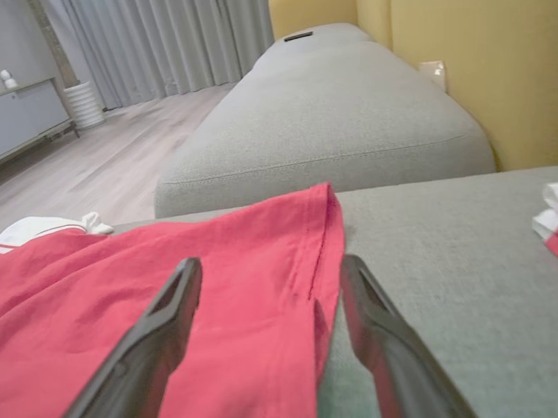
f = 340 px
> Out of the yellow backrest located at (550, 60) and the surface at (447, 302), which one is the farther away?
the yellow backrest located at (550, 60)
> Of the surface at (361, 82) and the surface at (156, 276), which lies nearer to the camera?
the surface at (156, 276)
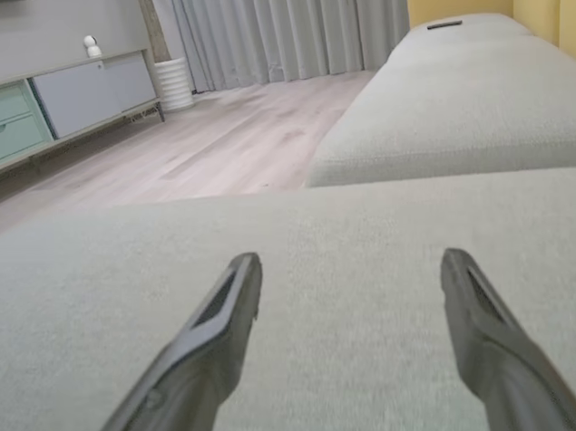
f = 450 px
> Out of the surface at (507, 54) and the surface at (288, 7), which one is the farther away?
the surface at (288, 7)
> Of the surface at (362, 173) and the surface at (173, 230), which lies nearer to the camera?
the surface at (173, 230)
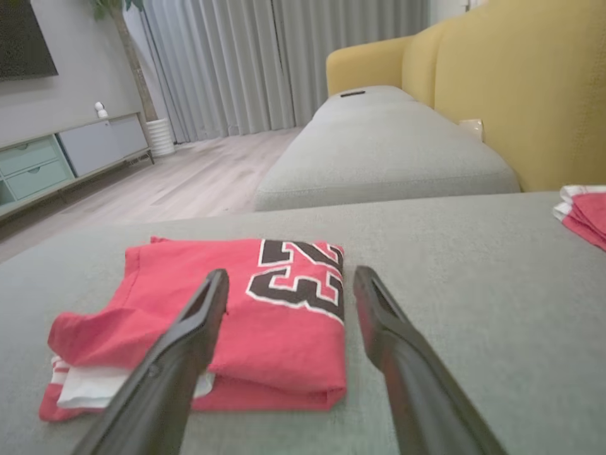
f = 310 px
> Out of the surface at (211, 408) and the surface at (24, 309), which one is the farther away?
the surface at (24, 309)
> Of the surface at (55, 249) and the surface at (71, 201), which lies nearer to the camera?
the surface at (55, 249)
